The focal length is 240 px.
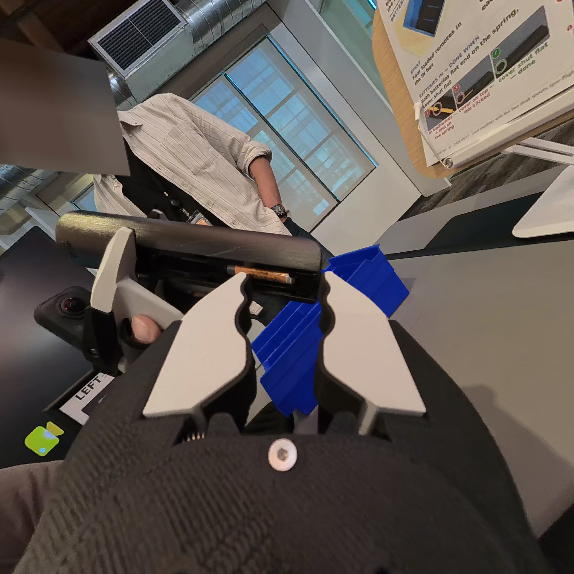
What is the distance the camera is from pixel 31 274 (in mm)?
1225

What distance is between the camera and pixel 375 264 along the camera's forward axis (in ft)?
1.267

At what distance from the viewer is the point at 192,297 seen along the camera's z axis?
0.211 metres

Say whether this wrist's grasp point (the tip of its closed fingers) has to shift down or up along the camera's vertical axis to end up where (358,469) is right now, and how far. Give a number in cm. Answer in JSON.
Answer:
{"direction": "down", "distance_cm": 4.3}

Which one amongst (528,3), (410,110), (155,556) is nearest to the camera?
(155,556)

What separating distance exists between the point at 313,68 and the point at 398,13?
3534mm

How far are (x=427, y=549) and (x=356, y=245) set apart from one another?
3.268 meters

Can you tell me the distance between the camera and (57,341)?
1249 mm

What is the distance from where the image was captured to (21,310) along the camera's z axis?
48.06 inches

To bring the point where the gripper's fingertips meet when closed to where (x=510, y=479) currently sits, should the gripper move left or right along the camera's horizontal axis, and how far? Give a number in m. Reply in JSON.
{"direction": "right", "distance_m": 0.047}

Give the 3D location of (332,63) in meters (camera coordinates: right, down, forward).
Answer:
(0.529, -2.573, 2.776)

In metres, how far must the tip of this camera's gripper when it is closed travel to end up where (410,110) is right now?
0.341

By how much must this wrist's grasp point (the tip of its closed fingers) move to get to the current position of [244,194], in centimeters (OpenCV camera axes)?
(-13.9, -30.2, 66.0)

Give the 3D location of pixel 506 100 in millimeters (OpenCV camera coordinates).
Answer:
(207, -176, 227)

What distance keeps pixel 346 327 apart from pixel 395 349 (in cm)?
1.8

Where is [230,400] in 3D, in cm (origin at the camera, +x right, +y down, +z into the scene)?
(-1.6, 3.3, 7.0)

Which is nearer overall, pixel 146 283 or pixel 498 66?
pixel 146 283

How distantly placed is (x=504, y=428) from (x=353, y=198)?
10.660 ft

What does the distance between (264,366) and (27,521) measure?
36.7 cm

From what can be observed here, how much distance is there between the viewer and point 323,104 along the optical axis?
3036mm

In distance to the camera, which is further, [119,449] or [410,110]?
[410,110]

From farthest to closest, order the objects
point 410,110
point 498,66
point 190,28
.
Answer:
point 190,28
point 410,110
point 498,66

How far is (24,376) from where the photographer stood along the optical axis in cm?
122.8

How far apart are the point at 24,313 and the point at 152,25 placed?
225.0 cm

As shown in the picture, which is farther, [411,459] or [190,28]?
[190,28]

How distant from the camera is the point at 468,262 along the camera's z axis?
0.361 meters

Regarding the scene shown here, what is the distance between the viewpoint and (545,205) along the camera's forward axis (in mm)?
322
